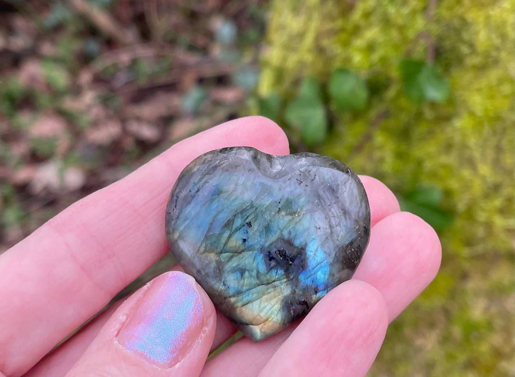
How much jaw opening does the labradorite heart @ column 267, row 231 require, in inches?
approximately 1.4 inches
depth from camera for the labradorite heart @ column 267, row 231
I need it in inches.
approximately 3.6 inches
